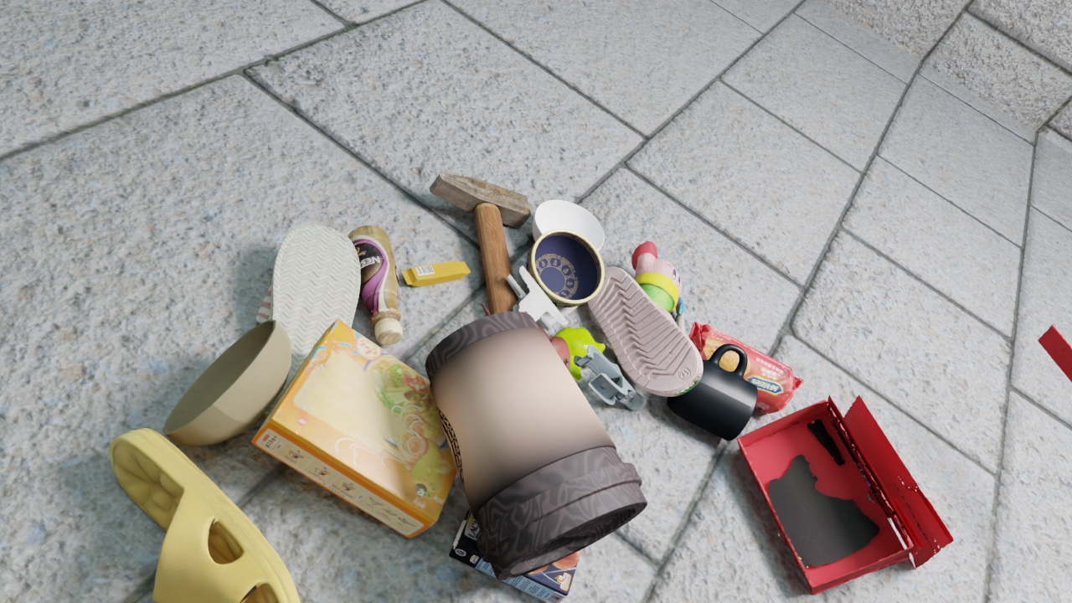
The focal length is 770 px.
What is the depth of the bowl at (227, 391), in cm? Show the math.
Opposite edges: (284, 329), (179, 443)
Real size ≈ 15.9 cm
Apparent size = √((284 - 179)² + (443 - 329)²) = 155 px
Distance from the camera = focal length × real size / apparent size = 770 × 15.9 / 155 = 79.0 cm
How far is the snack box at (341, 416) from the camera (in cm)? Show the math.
Opposite edges: (289, 384), (451, 487)
Real size ≈ 20.4 cm
Apparent size = √((451 - 289)² + (487 - 384)²) = 192 px
Distance from the camera = focal length × real size / apparent size = 770 × 20.4 / 192 = 81.8 cm
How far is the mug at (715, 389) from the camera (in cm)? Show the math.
Opposite edges: (745, 353), (682, 419)
Real size ≈ 12.3 cm
Apparent size = √((745 - 682)² + (419 - 353)²) = 91 px
Distance from the camera = focal length × real size / apparent size = 770 × 12.3 / 91 = 104.1 cm
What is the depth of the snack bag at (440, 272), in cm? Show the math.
Opposite edges: (403, 278), (469, 268)
Real size ≈ 9.1 cm
Apparent size = √((469 - 403)² + (278 - 268)²) = 67 px
Distance from the camera = focal length × real size / apparent size = 770 × 9.1 / 67 = 104.6 cm
